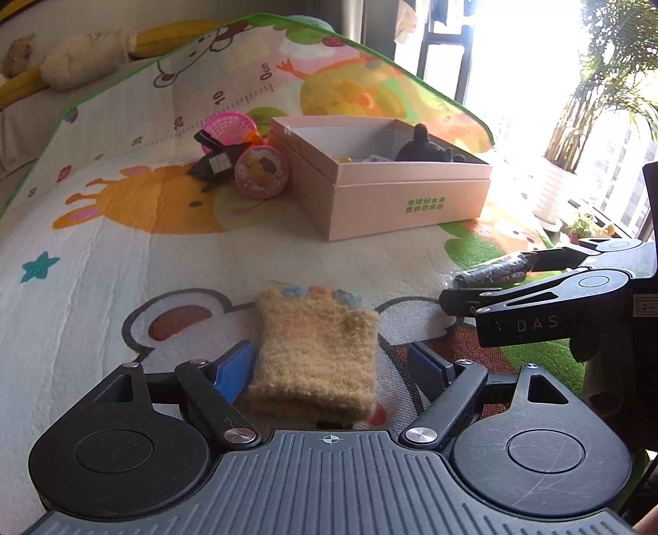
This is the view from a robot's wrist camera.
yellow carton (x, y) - No yellow carton visible
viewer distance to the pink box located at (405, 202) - 26.4 cm
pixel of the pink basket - (228, 127)
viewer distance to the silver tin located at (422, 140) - Not found
